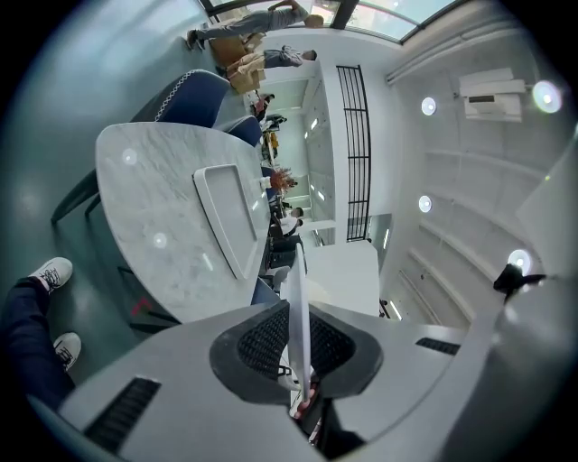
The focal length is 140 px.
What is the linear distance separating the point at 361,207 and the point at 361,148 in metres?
1.859

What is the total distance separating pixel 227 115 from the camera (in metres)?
2.185

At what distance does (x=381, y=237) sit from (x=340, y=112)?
15.466 feet

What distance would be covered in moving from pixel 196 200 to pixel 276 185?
761 mm

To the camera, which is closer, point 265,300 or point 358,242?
point 265,300

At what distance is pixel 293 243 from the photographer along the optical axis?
386.2cm

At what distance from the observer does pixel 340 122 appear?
3.113 meters

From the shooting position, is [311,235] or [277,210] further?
[311,235]

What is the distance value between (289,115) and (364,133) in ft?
11.690

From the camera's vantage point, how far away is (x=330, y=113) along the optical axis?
3011 millimetres

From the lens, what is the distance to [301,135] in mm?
5334

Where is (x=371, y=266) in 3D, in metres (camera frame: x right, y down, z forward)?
(2.285, 1.007, 3.555)

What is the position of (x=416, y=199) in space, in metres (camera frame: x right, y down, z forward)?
(4.382, -1.127, 3.763)

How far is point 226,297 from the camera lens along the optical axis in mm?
364

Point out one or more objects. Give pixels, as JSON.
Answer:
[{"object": "plate", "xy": [296, 297]}]

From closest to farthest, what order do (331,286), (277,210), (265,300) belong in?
1. (265,300)
2. (277,210)
3. (331,286)

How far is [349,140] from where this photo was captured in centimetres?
334.9

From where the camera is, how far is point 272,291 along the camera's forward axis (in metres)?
0.827
